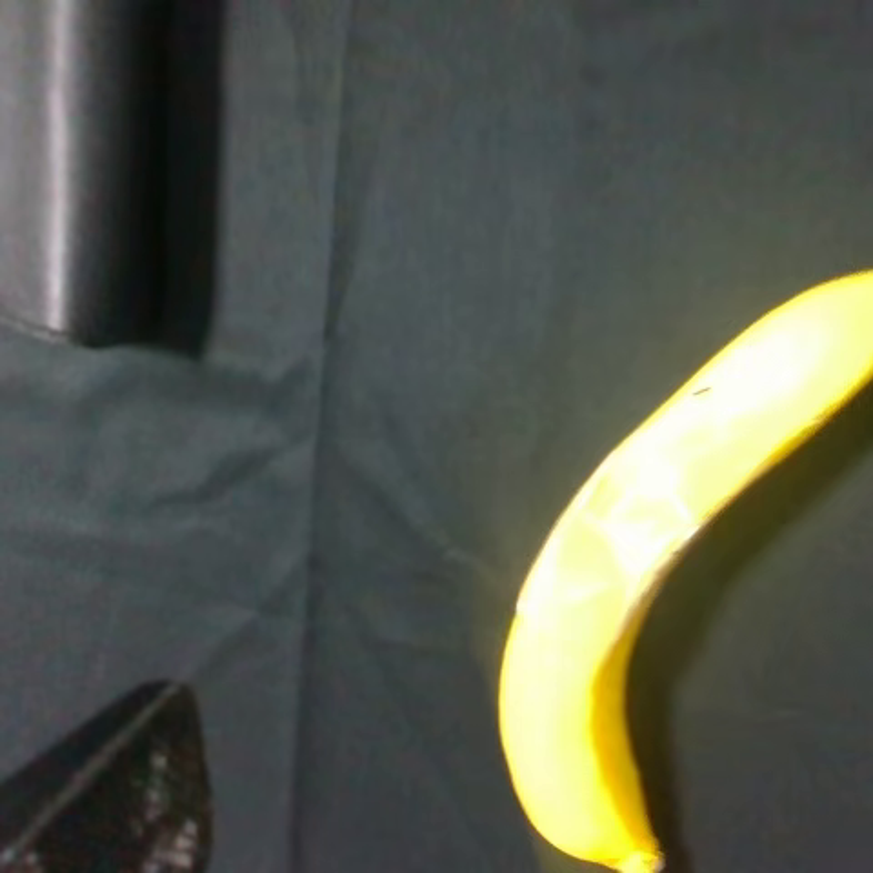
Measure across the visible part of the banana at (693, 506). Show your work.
Actual size ≈ 17.0 cm
Opposite edges: (542, 836), (787, 302)
Apparent size = √((787 - 542)² + (836 - 302)²) = 588 px
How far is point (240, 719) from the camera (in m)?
0.39
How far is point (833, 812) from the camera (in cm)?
31.9
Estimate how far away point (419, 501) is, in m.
0.36
